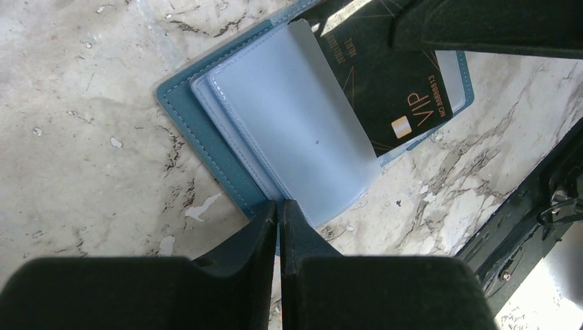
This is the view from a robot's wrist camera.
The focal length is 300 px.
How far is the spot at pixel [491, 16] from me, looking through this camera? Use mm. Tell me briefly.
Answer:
119 millimeters or so.
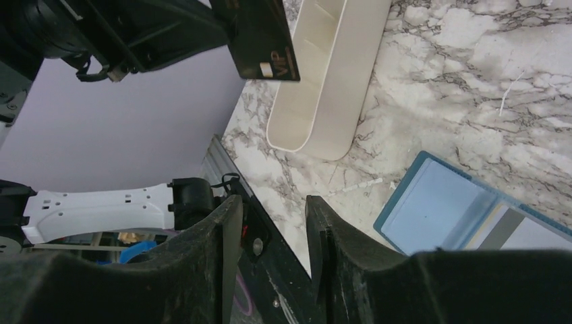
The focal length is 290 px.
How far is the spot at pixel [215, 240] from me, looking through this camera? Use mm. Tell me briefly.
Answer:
93 millimeters or so.
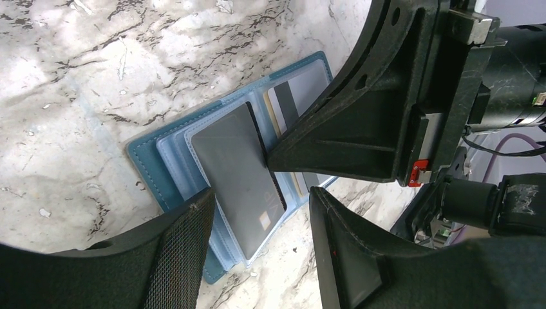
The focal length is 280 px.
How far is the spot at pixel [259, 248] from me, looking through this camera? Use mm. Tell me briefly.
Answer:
191 millimeters or so.
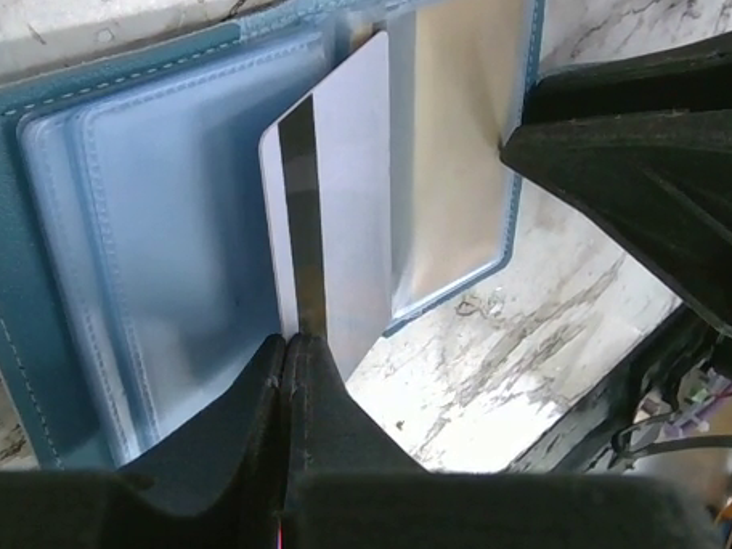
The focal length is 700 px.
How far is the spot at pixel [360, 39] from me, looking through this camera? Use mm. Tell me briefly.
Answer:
148 millimeters or so.
